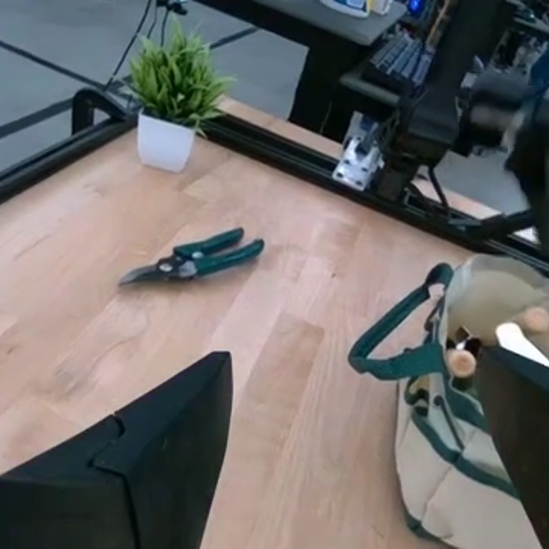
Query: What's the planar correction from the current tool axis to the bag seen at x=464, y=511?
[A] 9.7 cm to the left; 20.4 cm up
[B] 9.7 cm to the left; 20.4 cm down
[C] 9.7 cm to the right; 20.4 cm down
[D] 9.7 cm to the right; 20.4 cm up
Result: [C] 9.7 cm to the right; 20.4 cm down
